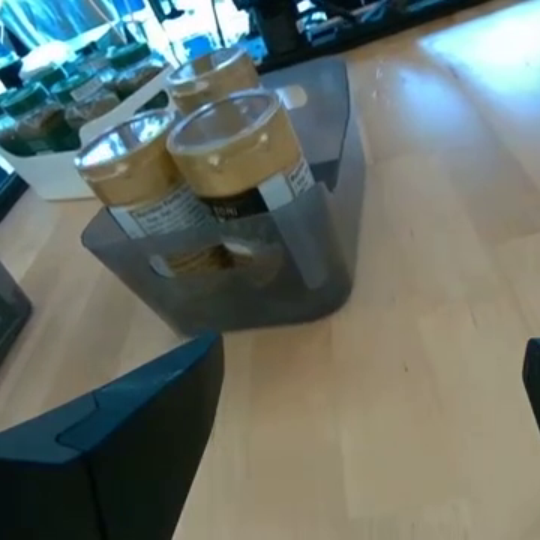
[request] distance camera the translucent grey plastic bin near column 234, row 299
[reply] roughly 26.8 cm
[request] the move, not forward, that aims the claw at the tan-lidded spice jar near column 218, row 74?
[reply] left: 7.9 cm; up: 7.0 cm
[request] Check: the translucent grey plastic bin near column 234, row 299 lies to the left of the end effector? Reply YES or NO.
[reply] YES
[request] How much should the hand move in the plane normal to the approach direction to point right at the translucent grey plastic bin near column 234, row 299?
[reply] left: 6.4 cm; down: 4.8 cm
